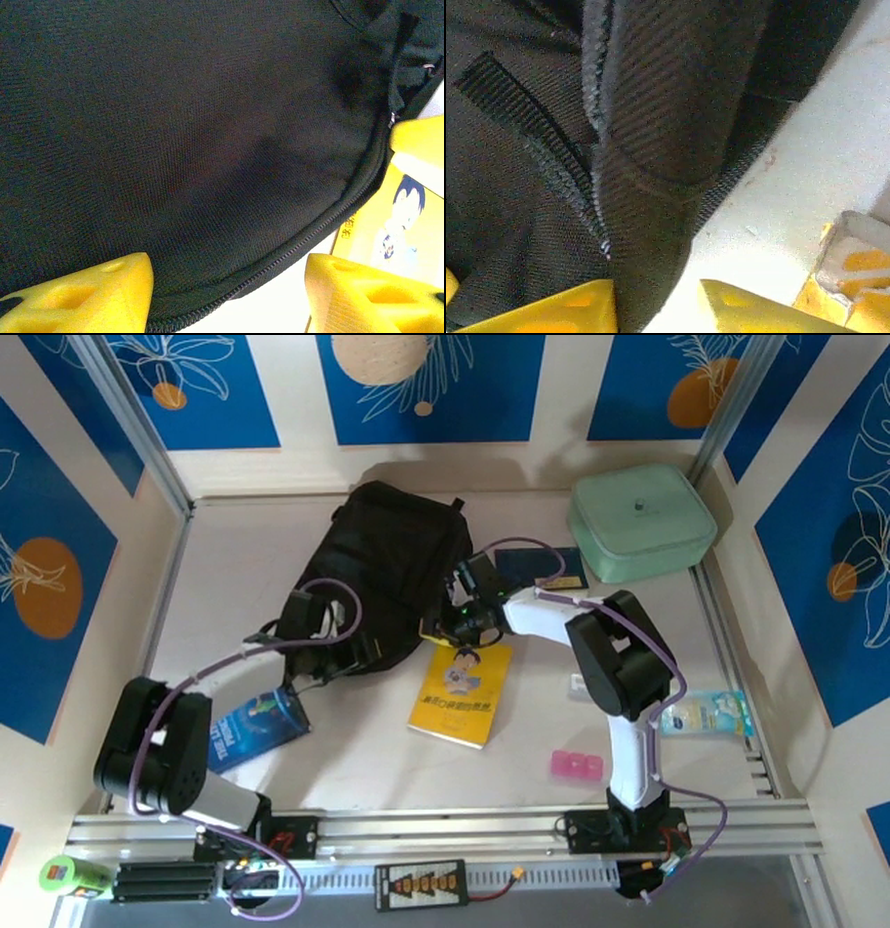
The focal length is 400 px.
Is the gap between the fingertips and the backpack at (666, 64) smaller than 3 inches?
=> yep
